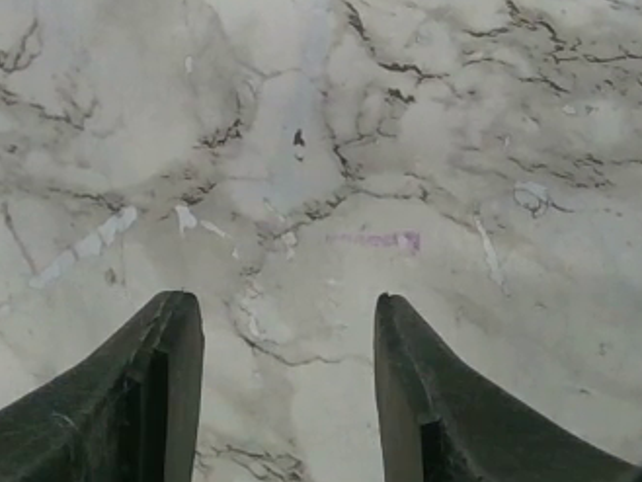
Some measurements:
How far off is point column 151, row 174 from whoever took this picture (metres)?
Roughly 0.246 metres.
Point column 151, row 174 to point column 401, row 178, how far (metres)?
Roughly 0.080 metres.
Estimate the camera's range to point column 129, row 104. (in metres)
Roughly 0.243 metres.
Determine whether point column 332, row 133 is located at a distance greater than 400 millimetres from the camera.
No.
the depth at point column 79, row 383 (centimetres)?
Roughly 10.1 centimetres.
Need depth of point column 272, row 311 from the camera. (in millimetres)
Roughly 236 millimetres.
